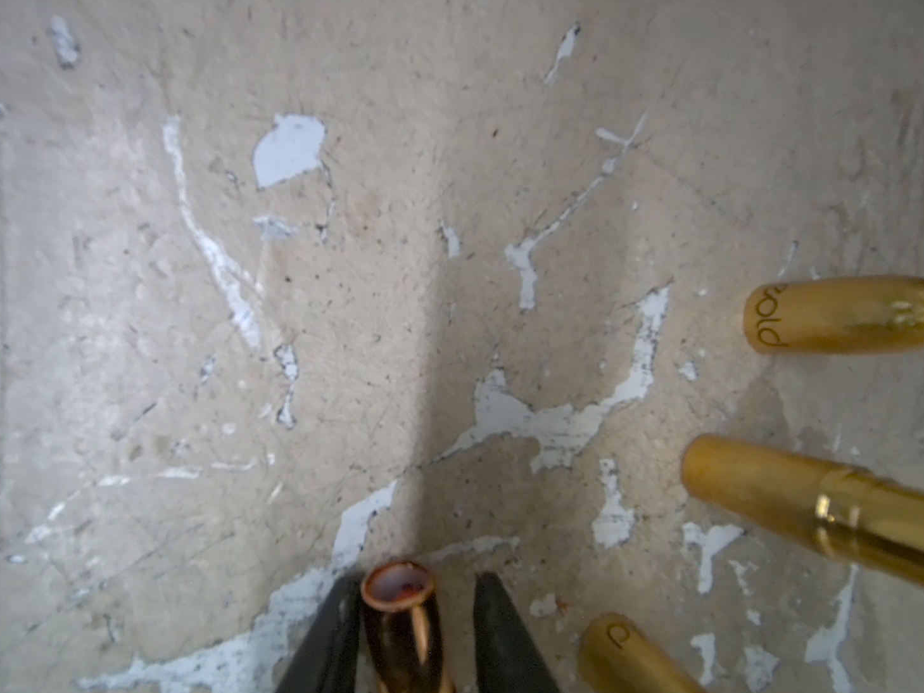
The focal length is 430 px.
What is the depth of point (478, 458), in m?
0.105
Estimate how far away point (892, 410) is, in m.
0.143
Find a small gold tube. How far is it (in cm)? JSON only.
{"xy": [765, 477], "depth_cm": 10.0}
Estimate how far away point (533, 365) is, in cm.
10.8
